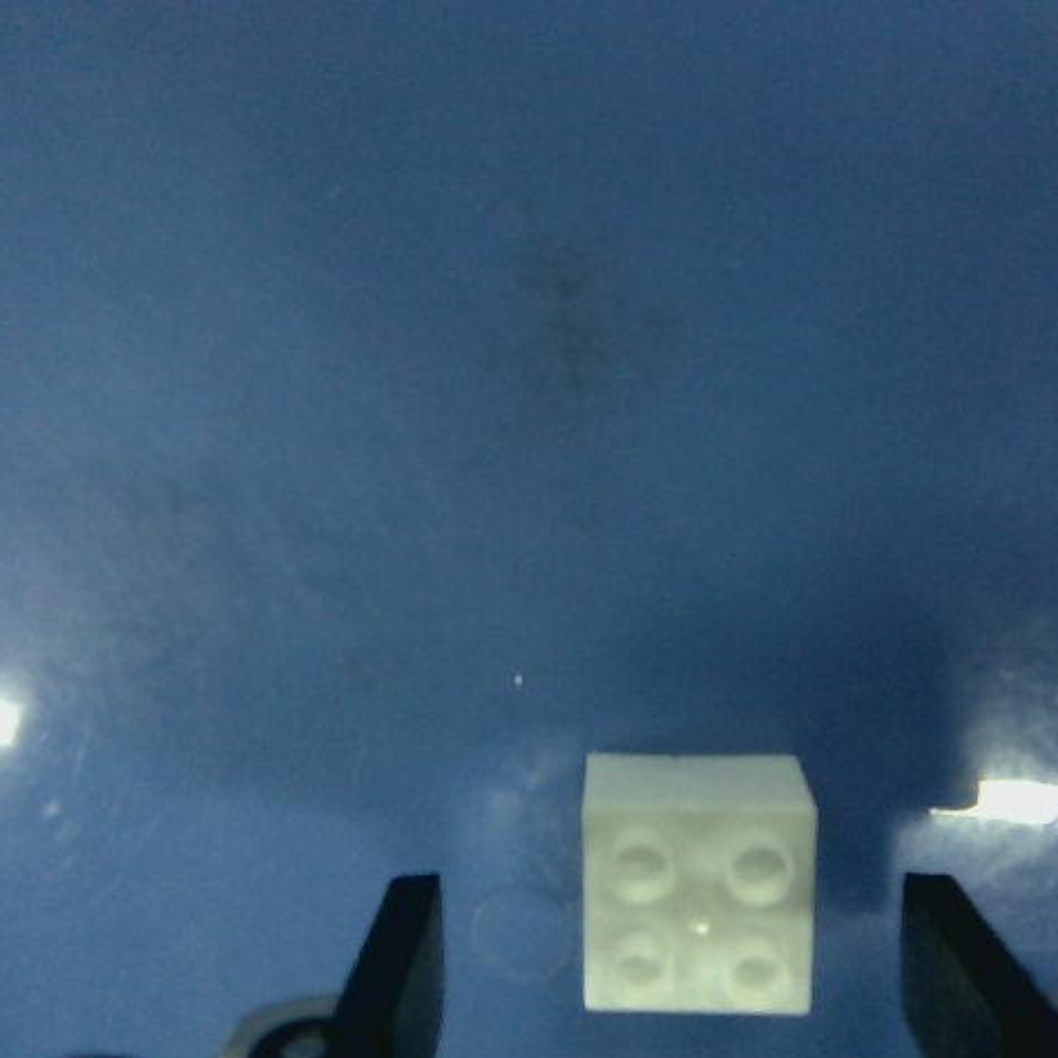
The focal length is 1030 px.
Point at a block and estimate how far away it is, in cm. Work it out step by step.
Position in the image: (699, 842)
Endpoints: (699, 757), (699, 1012)
Size in pixels = 1012 - 757 = 255 px
Actual size ≈ 3.7 cm
Distance from the camera = focal length · actual size / size in pixels = 1030 · 3.7 / 255 = 14.9 cm
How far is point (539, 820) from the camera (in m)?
0.169
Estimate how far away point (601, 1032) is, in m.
0.175
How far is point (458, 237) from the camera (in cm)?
15.3
